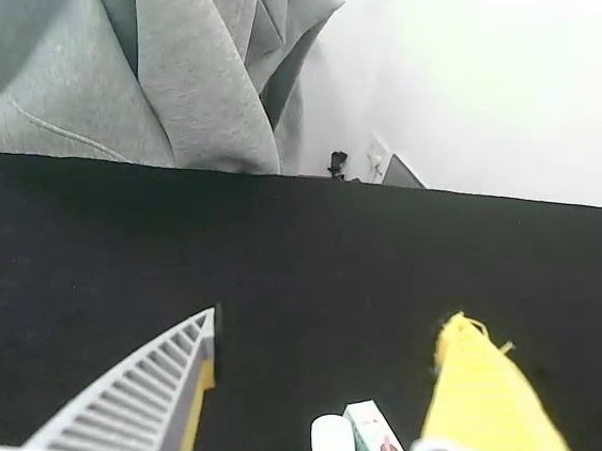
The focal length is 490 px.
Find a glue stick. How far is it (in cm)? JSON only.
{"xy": [329, 442], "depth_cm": 21.7}
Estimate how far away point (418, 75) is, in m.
1.21
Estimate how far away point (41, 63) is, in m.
0.38
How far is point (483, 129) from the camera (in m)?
1.00
